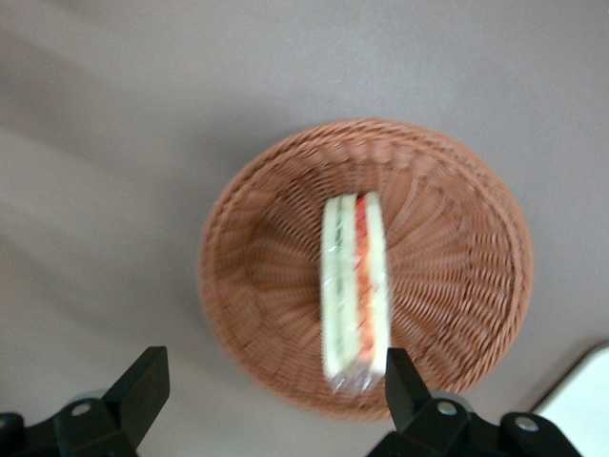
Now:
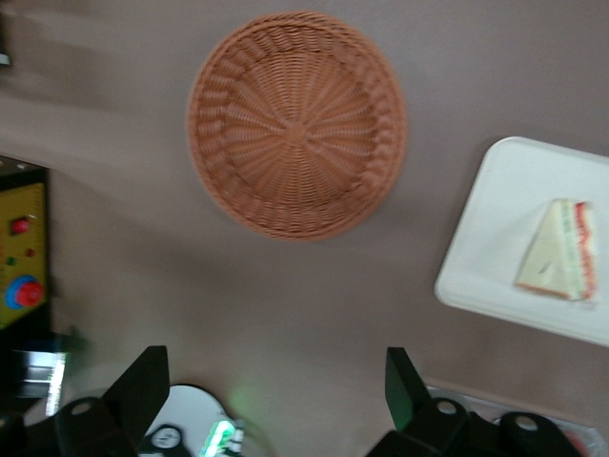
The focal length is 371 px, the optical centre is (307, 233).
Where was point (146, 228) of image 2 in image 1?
[99, 325]
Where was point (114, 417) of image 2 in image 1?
on the gripper
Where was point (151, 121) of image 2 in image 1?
[144, 191]
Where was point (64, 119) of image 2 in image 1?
[2, 149]
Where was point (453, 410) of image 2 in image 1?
on the gripper
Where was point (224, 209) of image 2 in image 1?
[228, 353]
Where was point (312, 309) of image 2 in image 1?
out of view
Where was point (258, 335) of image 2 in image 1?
out of view
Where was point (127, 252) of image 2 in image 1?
[61, 347]
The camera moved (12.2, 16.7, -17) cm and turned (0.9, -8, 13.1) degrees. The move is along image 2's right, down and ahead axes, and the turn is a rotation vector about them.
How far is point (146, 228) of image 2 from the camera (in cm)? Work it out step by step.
Same point in image 1: (99, 325)
Lens distortion: small
With the camera's turn undone = (99, 325) rotated by (-0.9, 8, -13.1) degrees = (186, 362)
Shift in y = 362 - 228 = 134 px
Pixels from centre = 362 - 233 = 129 px
Depth = (focal length * move down - pixels from centre * move ahead) / shift = (371 * 16.7 - 129 * (-17)) / 134 = (6195.7 - (-2193)) / 134 = 8388.7 / 134 = 62.6 cm
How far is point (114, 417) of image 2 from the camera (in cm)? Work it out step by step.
Same point in image 1: it moves with the camera, so can't triangulate
Depth ~ 11.0 cm
